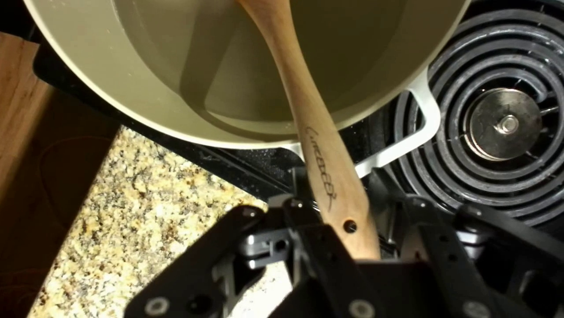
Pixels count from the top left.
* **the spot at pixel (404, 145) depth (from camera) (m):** 0.182
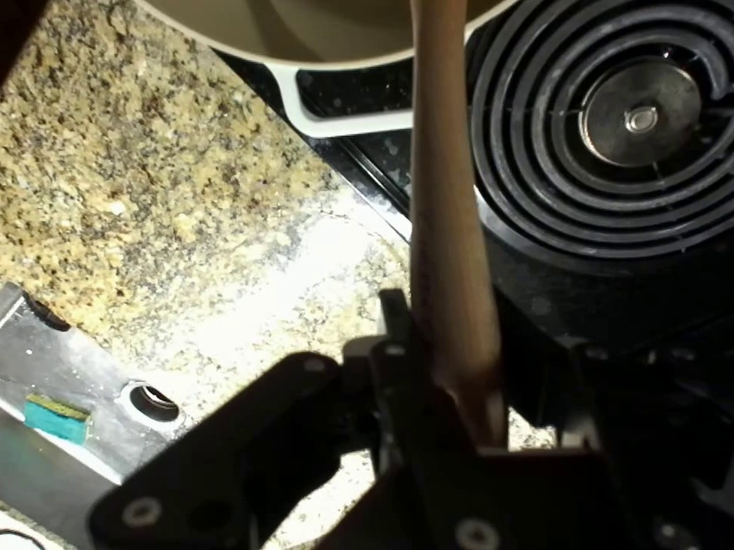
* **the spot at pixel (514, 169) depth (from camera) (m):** 0.361
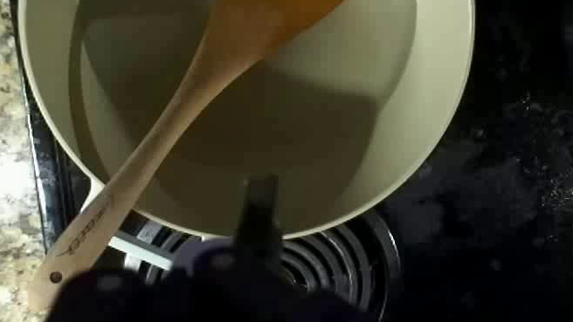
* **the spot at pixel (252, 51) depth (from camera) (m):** 0.411
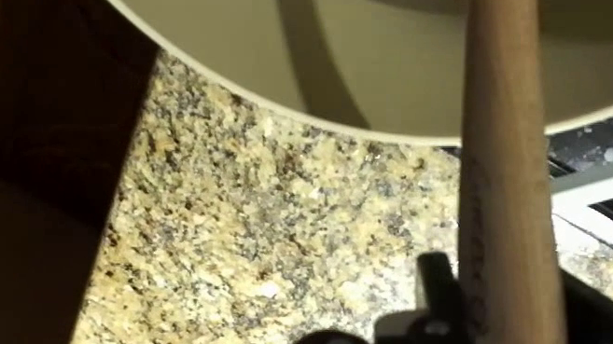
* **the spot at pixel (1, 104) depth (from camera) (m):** 1.660
